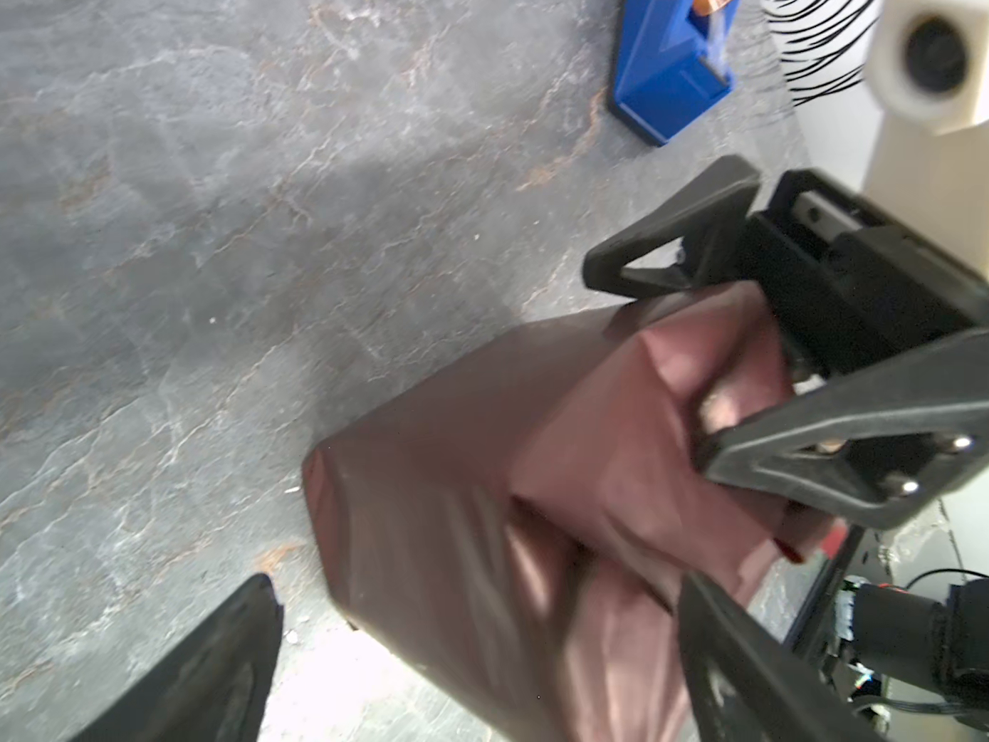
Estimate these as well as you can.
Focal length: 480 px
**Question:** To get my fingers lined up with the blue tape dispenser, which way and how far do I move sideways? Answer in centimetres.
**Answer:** 13.0 centimeters to the right

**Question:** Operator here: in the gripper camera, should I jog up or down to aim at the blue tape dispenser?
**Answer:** up

